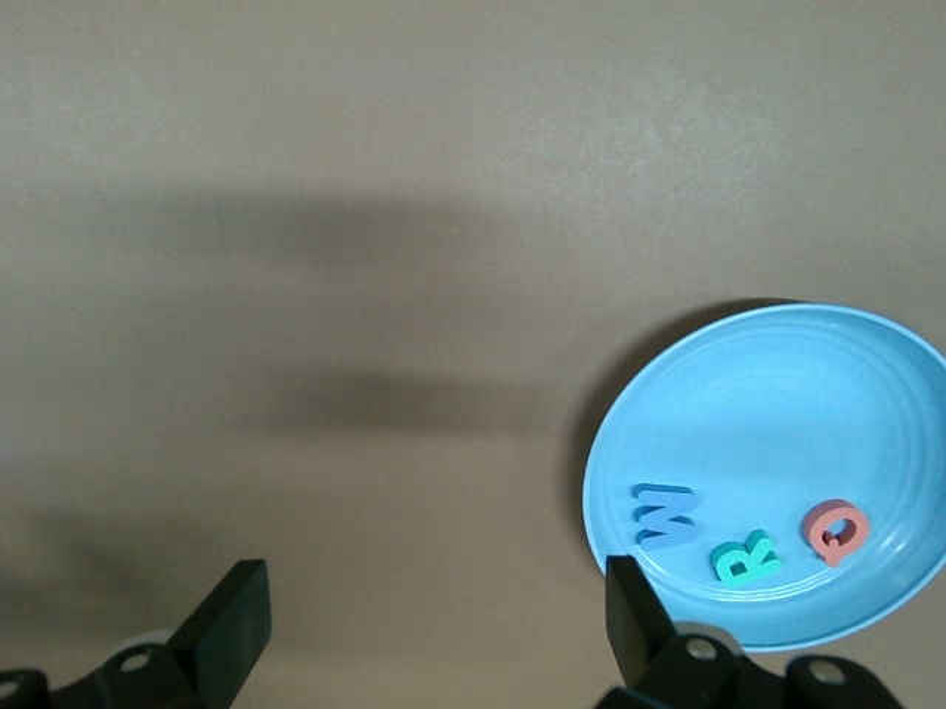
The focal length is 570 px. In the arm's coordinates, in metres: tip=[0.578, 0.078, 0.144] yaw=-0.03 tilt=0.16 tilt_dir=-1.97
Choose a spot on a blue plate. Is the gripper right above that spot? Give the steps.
Blue plate: pixel (784, 409)
Going straight down, the gripper lands at: (468, 395)
Gap right in the picture ≈ 0.164 m
Gap up in the picture ≈ -0.006 m
Picture right, in the arm's axes = (cos(yaw), sin(yaw)) = (cos(-0.03), sin(-0.03)) = (1.000, -0.030)
Picture up, in the arm's axes = (-sin(yaw), cos(yaw)) = (0.030, 1.000)
Move = gap right · picture right + gap up · picture up = 0.164 · (1.000, -0.030) + (-0.006) · (0.030, 1.000) = (0.164, -0.011) m
New position = tip + move = (0.578, 0.078) + (0.164, -0.011) = (0.742, 0.067) m
Distance to move = √(0.164² + (-0.011)²) = 0.164 m
Lined up (within 0.02 m)? 0.164 ≥ 0.02, so no
